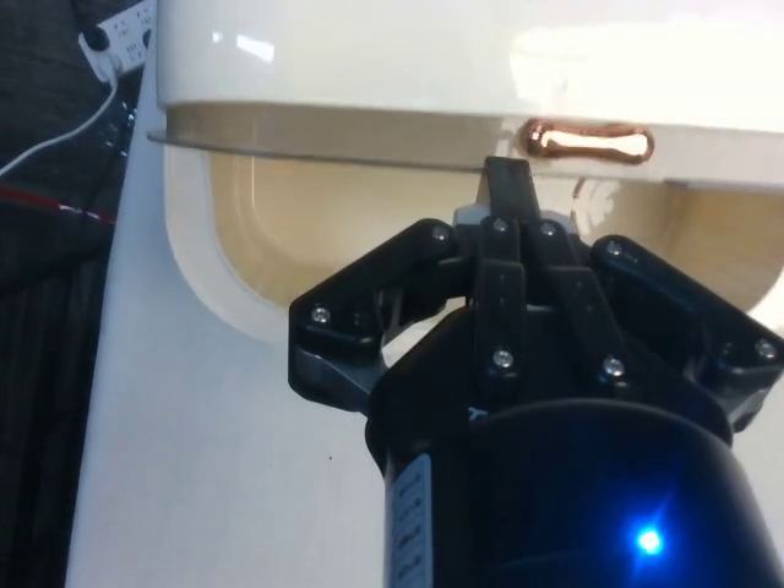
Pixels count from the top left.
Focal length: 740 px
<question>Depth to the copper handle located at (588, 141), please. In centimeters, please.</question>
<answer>Roughly 24.7 centimeters from the viewpoint.</answer>
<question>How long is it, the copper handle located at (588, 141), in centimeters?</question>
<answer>Maybe 4.5 centimeters.</answer>
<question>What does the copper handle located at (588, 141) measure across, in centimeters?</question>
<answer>The copper handle located at (588, 141): about 1.1 centimeters.</answer>
